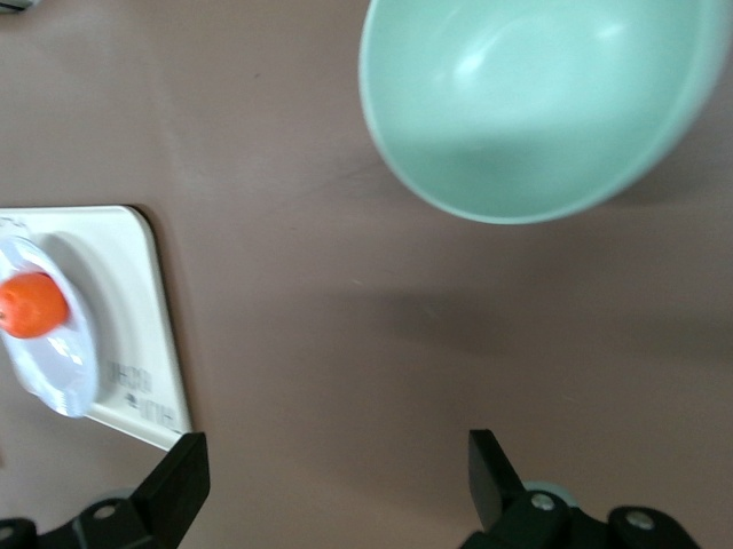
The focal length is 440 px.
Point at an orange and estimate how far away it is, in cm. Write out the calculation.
Pixel: (34, 308)
Edge pixels: (34, 272), (34, 336)
Size in pixels = 336 − 272 = 64 px
Physical size ≈ 7.3 cm
Depth = focal length × physical size / size in pixels = 440 × 7.3 / 64 = 50.2 cm
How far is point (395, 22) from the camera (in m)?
0.217
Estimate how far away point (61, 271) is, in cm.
51.4
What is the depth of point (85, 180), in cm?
45.6
